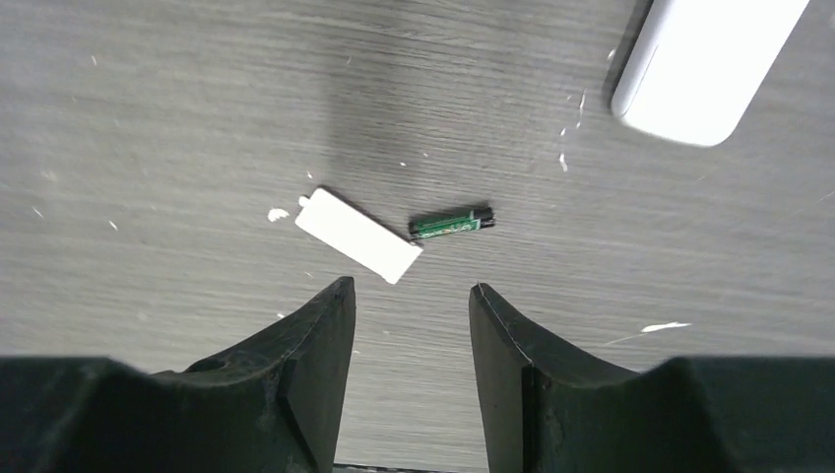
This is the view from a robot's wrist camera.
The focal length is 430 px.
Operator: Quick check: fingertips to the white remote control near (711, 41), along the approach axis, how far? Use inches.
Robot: About 3.3 in.
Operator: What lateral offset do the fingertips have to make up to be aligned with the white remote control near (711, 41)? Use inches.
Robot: Roughly 4.6 in right.
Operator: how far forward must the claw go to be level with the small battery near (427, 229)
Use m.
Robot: Looks like 0.060 m.
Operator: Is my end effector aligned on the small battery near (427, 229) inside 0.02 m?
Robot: no
